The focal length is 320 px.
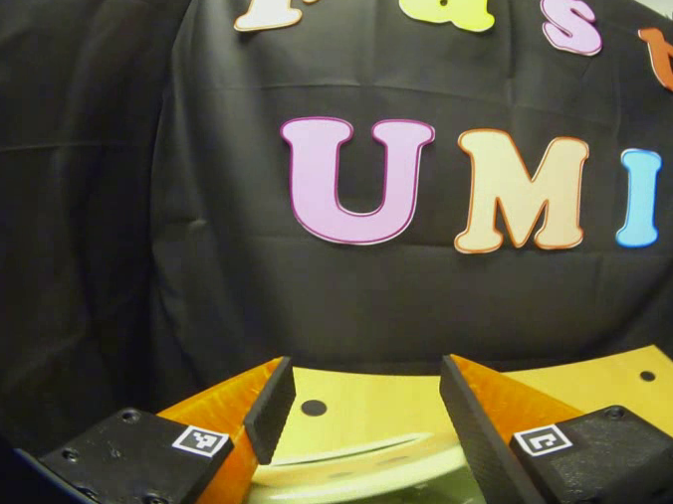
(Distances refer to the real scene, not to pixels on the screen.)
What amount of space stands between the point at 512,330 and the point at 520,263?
8.25 inches

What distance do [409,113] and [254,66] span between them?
0.352 meters

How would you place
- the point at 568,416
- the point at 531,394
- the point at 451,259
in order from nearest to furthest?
the point at 568,416 → the point at 531,394 → the point at 451,259

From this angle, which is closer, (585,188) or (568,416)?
(568,416)

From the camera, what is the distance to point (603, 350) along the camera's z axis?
64.6 cm

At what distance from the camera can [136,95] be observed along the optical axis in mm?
482

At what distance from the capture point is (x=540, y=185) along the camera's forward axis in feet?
1.852

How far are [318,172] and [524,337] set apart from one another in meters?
0.689

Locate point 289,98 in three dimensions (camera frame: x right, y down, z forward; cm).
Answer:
(-10.4, -34.6, 56.0)

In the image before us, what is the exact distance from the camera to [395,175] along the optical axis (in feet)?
1.941

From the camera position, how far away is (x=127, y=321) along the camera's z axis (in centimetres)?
59.2

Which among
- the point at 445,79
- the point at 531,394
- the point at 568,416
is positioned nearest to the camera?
the point at 568,416

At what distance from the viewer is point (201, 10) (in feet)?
1.583

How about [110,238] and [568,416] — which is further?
[110,238]

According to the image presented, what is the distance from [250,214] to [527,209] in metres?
0.600

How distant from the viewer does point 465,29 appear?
46.9 centimetres

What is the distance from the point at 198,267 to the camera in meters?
0.714

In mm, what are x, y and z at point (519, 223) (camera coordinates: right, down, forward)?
(394, -64, 597)

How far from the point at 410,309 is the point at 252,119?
58.4 centimetres

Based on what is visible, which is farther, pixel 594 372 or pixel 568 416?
pixel 594 372

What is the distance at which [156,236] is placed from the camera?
2.242ft

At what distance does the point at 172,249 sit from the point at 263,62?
0.529m

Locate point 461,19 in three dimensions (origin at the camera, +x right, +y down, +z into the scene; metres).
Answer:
(0.257, -0.571, 0.461)
